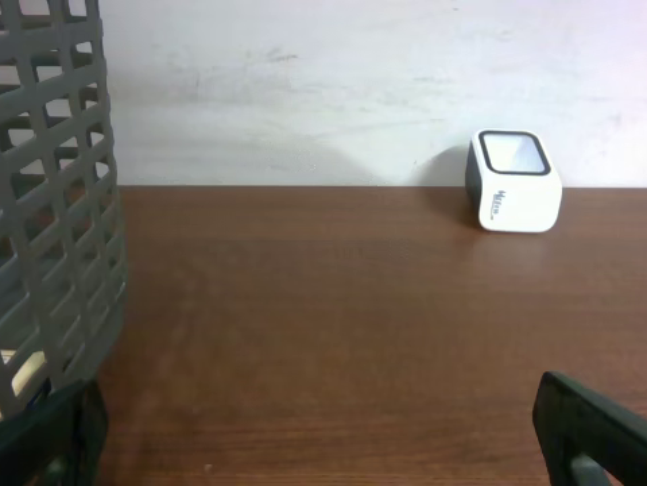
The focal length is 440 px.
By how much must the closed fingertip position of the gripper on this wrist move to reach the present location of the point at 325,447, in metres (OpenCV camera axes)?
(0.002, 0.093, 0.175)

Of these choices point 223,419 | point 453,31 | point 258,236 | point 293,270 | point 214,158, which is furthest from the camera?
point 214,158

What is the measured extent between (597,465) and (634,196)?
677 millimetres

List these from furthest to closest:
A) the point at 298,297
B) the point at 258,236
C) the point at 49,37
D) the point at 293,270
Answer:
1. the point at 258,236
2. the point at 293,270
3. the point at 298,297
4. the point at 49,37

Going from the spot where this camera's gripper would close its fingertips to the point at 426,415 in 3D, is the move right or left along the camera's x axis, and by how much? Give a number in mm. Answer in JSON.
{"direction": "right", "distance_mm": 70}

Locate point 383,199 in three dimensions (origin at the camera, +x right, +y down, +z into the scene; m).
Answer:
(0.081, -0.059, 0.592)

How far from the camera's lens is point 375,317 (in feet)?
1.241

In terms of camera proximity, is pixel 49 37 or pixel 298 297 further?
pixel 298 297

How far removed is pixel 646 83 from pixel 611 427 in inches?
26.49

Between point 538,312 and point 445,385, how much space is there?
13.4 cm

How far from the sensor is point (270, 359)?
335 mm

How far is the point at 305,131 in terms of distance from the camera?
60.2 cm

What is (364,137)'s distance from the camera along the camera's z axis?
607mm

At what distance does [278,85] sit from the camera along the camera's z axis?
572 mm

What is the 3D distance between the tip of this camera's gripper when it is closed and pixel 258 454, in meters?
0.199

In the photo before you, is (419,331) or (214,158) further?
(214,158)

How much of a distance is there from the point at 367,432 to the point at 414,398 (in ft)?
0.145

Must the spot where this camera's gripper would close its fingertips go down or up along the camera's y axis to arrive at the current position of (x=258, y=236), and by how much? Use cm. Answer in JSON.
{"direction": "up", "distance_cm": 4.1}

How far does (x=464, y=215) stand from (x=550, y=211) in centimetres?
9.9

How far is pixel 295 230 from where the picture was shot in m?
0.512

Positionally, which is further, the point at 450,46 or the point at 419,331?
the point at 450,46

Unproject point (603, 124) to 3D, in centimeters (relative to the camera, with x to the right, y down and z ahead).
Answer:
(38.7, -16.4, 60.1)

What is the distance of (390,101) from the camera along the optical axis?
583 mm

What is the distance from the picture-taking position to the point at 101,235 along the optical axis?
291 millimetres

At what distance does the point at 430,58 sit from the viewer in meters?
0.557

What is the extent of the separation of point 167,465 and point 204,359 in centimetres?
8.7

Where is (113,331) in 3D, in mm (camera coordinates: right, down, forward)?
(-160, 67, 333)
